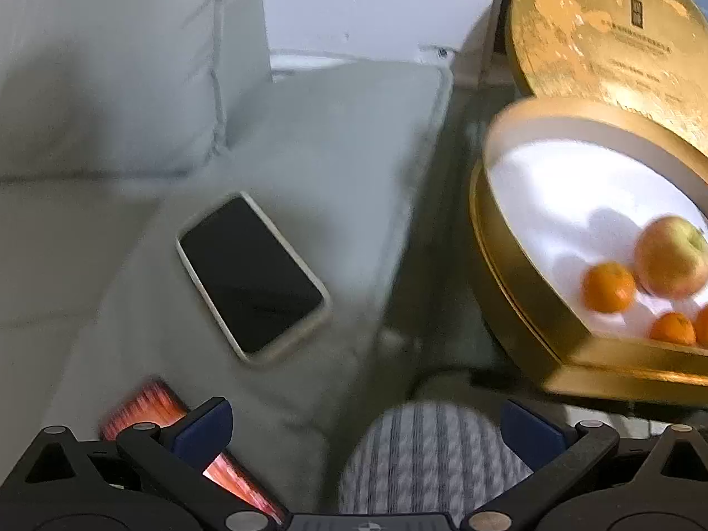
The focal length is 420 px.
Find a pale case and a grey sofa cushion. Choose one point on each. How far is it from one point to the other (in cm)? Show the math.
Pale case: at (253, 278), depth ≈ 32.1 cm
Grey sofa cushion: at (59, 256), depth ≈ 42.9 cm
Difference across the image ≈ 31.5 cm
Depth difference = 42.9 - 32.1 = 10.8 cm
Total distance = √(difference across the image² + depth difference²) = √(31.5² + 10.8²) = 33.3 cm
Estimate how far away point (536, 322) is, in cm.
26.5
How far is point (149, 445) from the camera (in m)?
0.081
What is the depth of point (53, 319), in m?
0.383
